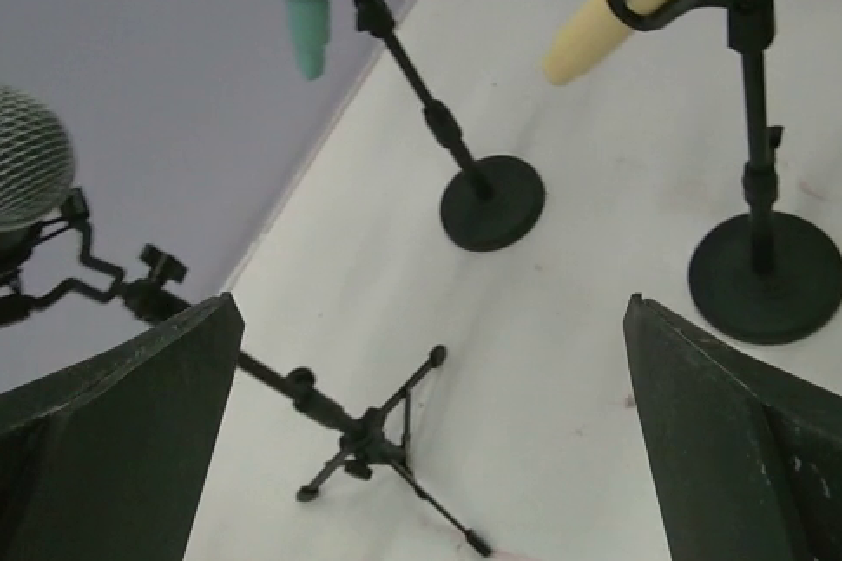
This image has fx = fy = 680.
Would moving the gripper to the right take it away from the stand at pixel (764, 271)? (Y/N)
N
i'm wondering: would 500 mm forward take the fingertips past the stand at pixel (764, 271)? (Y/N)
Y
